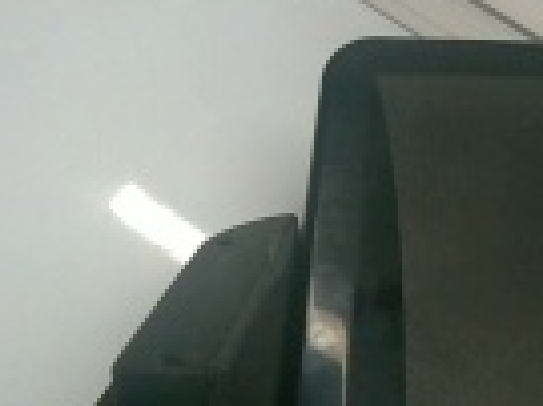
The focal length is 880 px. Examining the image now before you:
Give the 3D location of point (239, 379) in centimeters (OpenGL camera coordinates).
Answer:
(-0.2, -1.5, -7.4)

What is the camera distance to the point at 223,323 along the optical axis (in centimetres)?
7.7

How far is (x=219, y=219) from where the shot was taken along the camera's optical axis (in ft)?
0.432

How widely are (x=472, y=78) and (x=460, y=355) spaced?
0.034m

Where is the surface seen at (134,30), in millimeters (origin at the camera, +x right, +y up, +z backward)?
(-21, 28, -153)

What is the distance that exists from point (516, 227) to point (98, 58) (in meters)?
0.086

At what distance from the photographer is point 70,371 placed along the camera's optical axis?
12.4 cm

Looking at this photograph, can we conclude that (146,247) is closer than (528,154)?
No

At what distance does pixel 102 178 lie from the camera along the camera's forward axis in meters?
0.139

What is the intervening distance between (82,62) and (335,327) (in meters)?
0.082

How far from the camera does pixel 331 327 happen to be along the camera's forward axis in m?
0.086

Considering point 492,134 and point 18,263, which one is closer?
point 492,134

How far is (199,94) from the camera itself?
144 millimetres

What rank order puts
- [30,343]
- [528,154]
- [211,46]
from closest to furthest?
[528,154], [30,343], [211,46]

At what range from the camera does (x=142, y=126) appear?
0.143 meters

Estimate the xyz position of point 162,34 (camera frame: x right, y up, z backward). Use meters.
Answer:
(-0.016, 0.027, -0.151)

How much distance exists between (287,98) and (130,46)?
1.10 inches

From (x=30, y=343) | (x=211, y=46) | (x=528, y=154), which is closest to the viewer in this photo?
(x=528, y=154)

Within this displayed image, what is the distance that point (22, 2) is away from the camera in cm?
16.1

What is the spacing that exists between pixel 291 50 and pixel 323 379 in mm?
74

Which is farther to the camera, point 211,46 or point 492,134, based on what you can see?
point 211,46

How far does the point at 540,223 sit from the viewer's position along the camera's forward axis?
8.7 centimetres

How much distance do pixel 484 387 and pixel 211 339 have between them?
2.5cm
